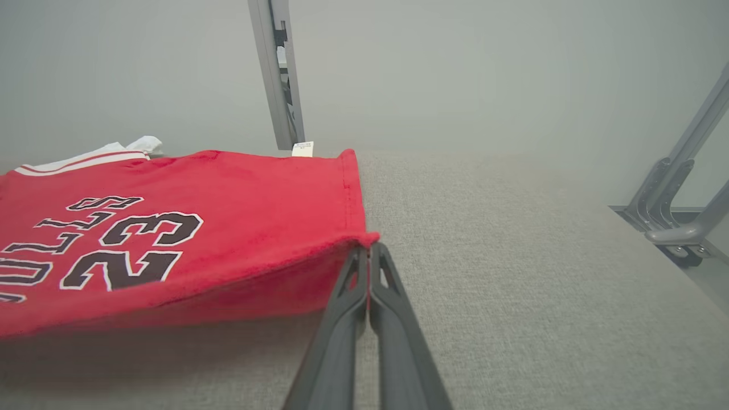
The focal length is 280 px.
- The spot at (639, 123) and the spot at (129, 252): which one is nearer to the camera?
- the spot at (129, 252)
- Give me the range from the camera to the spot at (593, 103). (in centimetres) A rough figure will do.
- 60 centimetres
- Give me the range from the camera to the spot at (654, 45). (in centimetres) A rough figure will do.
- 53 centimetres
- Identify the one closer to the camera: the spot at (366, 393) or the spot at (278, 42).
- the spot at (366, 393)
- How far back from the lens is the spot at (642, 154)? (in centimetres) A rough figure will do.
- 67 centimetres
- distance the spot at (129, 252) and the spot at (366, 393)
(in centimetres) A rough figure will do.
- 20 centimetres
